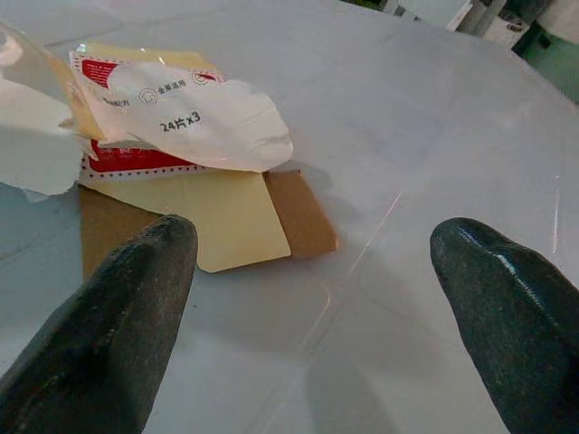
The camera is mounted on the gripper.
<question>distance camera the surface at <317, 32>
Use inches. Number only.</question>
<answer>13.4</answer>
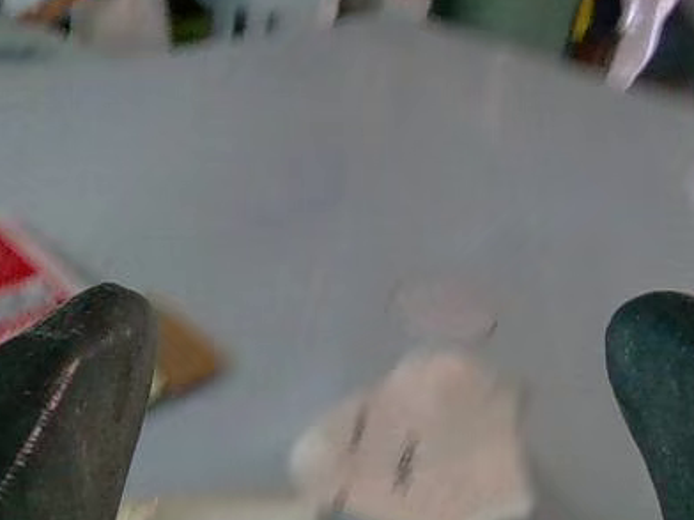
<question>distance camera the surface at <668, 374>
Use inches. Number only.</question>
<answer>3.5</answer>
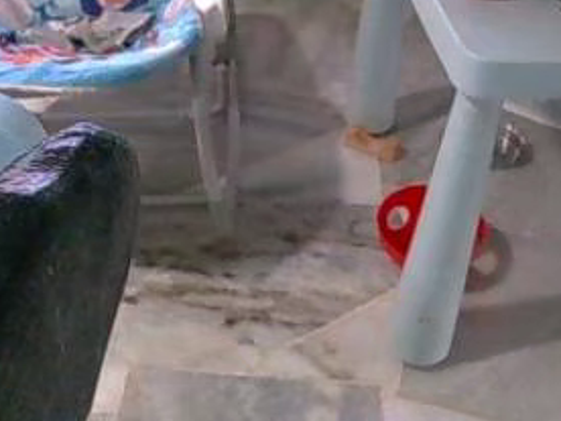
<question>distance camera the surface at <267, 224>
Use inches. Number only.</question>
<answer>49.5</answer>
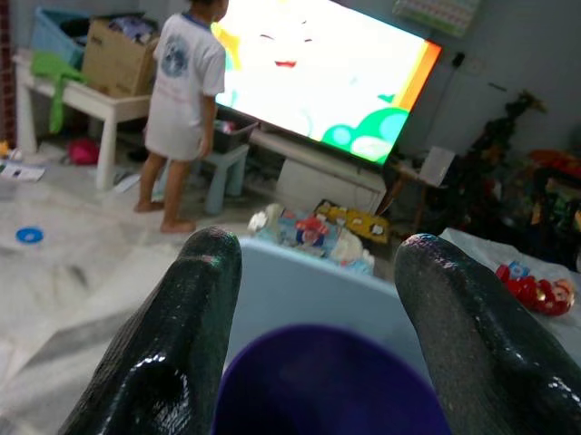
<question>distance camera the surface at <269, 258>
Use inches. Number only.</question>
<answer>19.7</answer>
